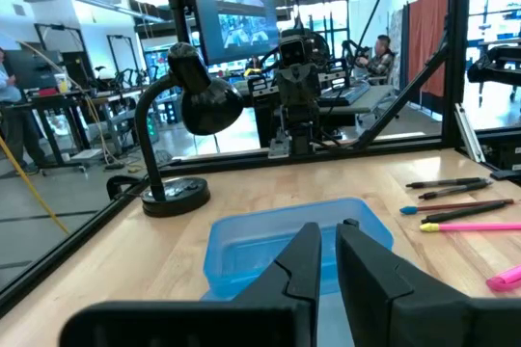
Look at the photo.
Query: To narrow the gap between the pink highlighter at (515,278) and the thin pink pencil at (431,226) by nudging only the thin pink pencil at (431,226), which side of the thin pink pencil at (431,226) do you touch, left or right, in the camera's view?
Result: left
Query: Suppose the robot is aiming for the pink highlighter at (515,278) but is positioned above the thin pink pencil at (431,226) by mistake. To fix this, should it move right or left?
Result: right
